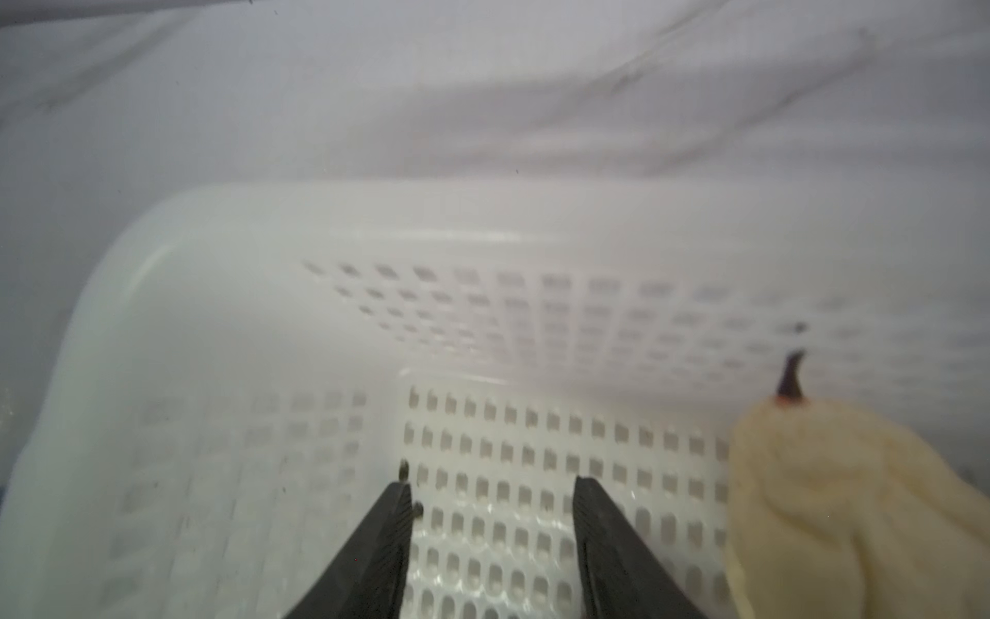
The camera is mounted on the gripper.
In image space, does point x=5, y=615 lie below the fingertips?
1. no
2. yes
2. yes
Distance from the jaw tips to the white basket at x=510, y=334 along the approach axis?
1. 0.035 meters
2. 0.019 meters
1. 0.035 meters
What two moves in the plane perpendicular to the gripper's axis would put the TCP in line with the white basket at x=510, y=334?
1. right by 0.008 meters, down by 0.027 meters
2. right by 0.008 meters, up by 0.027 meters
2. right by 0.008 meters, up by 0.027 meters
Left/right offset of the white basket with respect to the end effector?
right by 0.008 meters
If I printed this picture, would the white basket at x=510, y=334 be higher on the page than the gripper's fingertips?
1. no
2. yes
2. yes
